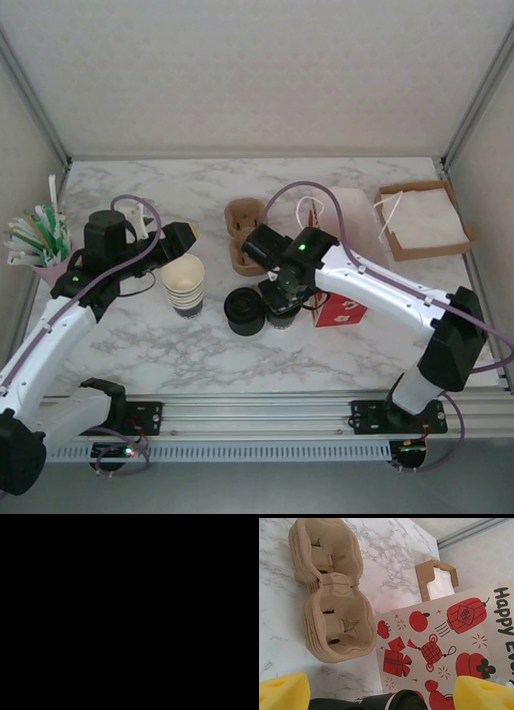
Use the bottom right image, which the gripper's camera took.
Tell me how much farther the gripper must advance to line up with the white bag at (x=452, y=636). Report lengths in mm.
Approximately 214 millimeters.
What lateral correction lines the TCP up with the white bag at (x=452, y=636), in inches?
Estimate: 4.3 inches to the right.
